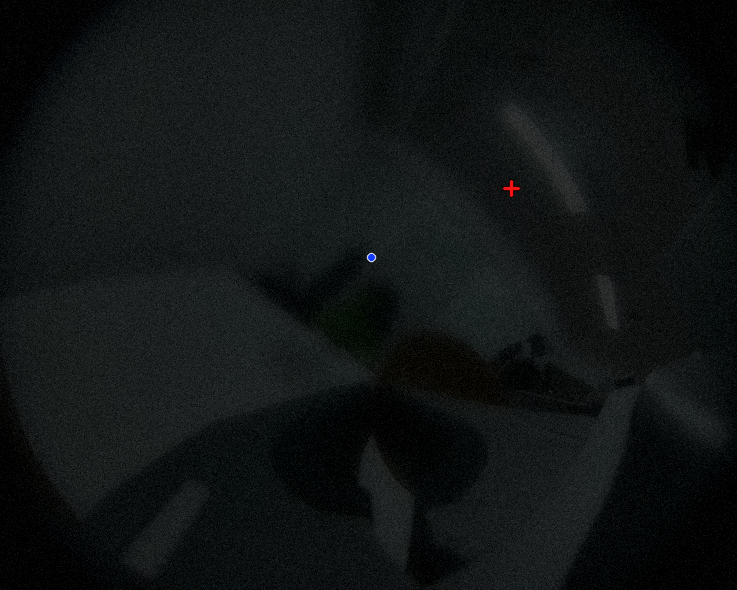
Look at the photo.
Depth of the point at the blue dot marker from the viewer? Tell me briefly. Around 202cm.
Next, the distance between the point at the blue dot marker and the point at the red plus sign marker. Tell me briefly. Just about 231cm.
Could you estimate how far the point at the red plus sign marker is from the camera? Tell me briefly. 184cm.
